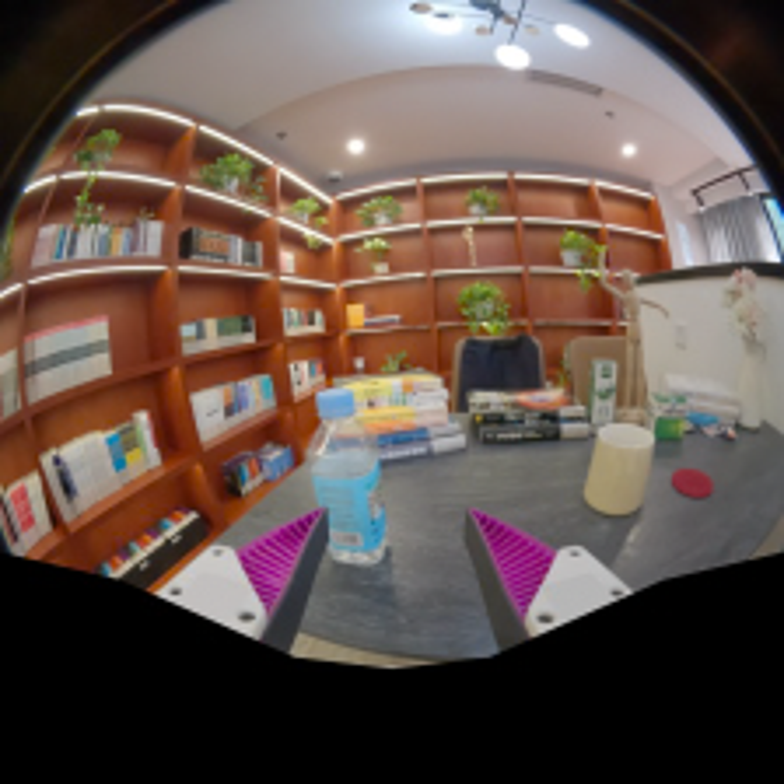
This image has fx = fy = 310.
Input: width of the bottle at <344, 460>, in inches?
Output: 2.2
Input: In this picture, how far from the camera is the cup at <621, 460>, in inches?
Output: 9.8
